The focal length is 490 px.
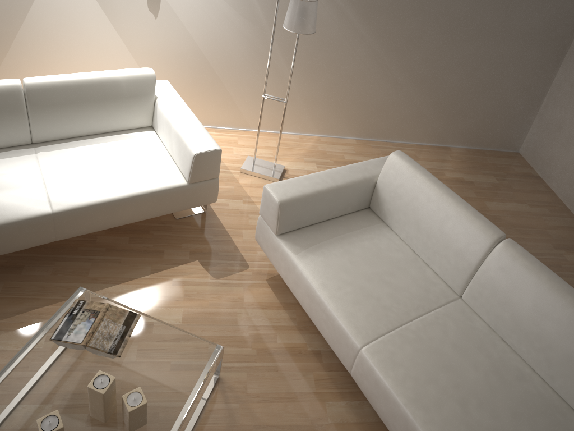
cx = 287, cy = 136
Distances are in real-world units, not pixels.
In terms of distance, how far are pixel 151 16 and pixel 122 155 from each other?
1141 mm

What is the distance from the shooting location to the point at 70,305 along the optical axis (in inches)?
82.9

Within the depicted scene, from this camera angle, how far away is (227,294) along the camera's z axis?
2591 mm

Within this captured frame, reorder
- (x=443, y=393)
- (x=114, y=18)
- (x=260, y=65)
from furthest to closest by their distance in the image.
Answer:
(x=260, y=65) > (x=114, y=18) > (x=443, y=393)

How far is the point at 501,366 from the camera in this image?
201 centimetres

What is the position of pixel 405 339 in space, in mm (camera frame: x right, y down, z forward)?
(495, 846, 2049)

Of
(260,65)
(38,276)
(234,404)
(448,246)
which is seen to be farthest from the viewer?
(260,65)

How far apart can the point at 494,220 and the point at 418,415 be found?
6.68 feet

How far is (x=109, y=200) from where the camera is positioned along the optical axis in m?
2.51

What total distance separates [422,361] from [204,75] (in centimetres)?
251

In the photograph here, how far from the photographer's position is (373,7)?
357 cm

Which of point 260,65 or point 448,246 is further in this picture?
point 260,65

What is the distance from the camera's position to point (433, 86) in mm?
3979

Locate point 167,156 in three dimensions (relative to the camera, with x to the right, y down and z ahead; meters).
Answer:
(-0.70, 0.11, 2.89)

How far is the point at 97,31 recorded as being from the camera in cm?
345

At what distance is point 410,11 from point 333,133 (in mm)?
1149

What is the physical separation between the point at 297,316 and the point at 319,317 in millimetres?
349

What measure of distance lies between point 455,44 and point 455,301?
218 centimetres

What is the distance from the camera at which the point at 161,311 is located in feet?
8.02

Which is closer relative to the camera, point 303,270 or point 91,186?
point 303,270

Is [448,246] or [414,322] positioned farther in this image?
[448,246]

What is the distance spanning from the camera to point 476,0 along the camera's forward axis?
362 cm

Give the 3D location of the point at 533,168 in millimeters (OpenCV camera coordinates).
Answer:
(2127, 269, 4238)
